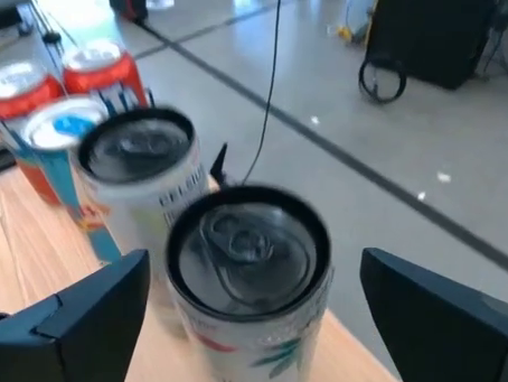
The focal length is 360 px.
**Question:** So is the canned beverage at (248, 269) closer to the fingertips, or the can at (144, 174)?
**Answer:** canned beverage

